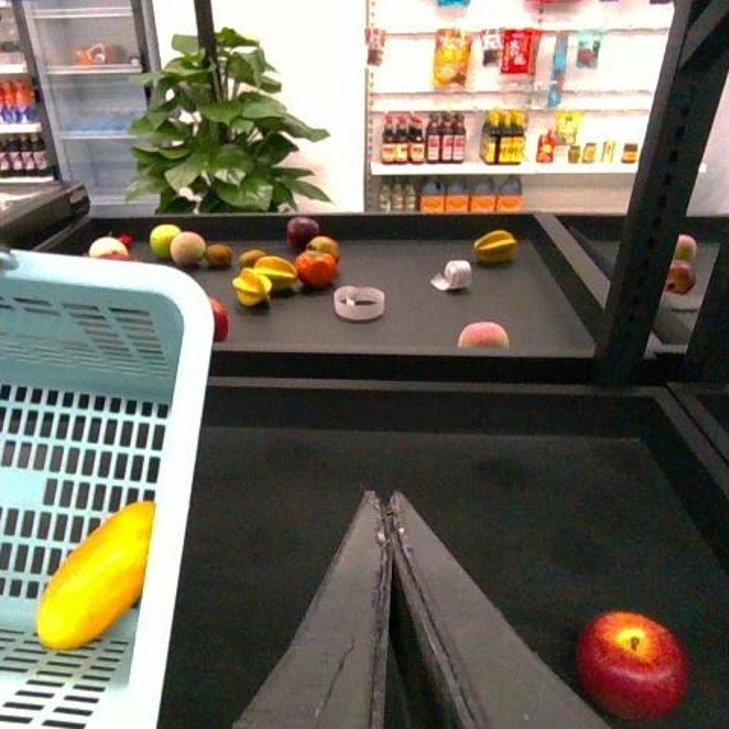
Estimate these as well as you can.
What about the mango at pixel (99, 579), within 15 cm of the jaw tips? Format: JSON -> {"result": false}
